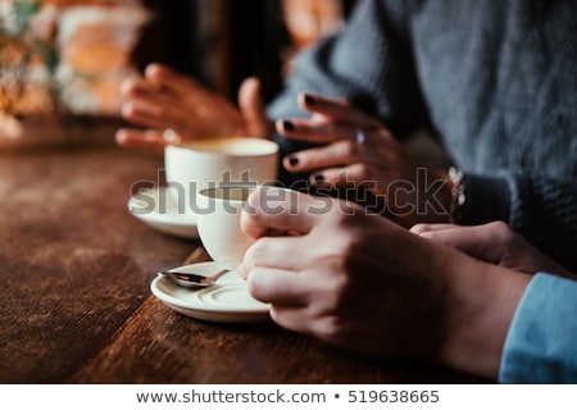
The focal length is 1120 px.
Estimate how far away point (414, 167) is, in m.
1.28
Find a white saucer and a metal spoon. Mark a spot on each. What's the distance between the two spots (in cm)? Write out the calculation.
White saucer: at (212, 297), depth ~ 93.1 cm
Metal spoon: at (191, 278), depth ~ 96.1 cm
Offset in the image plane ~ 2.4 cm
Depth offset = 96.1 - 93.1 = 3.0 cm
Straight-line distance = sqrt(offset in the image plane**2 + depth offset**2) = sqrt(2.4**2 + 3.0**2) = 3.8 cm
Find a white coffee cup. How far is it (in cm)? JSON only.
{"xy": [218, 165], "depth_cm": 113.8}
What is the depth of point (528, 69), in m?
1.43
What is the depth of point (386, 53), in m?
1.56
